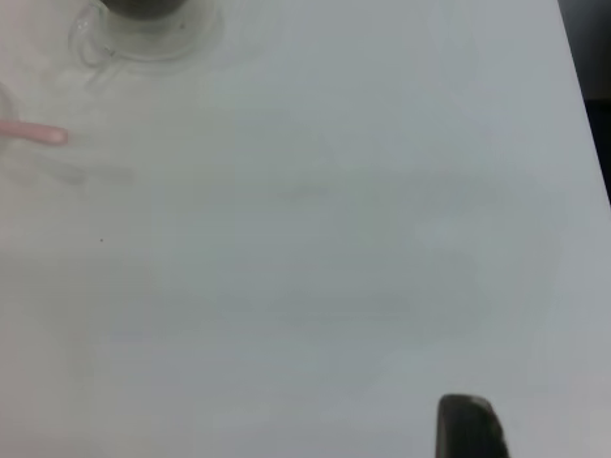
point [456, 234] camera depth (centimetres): 50.9
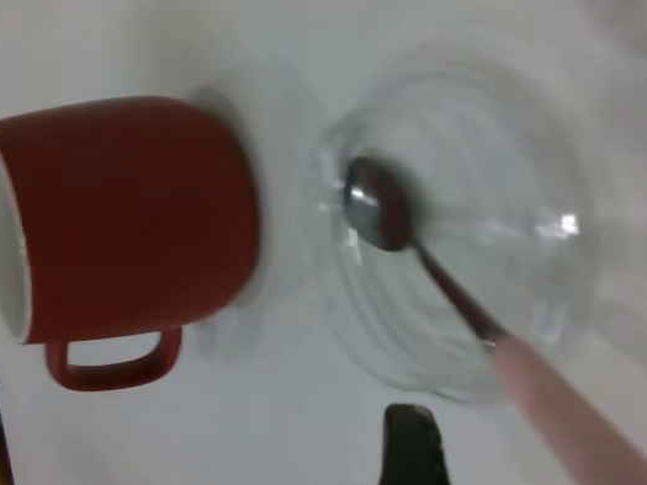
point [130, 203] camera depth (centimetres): 24.7
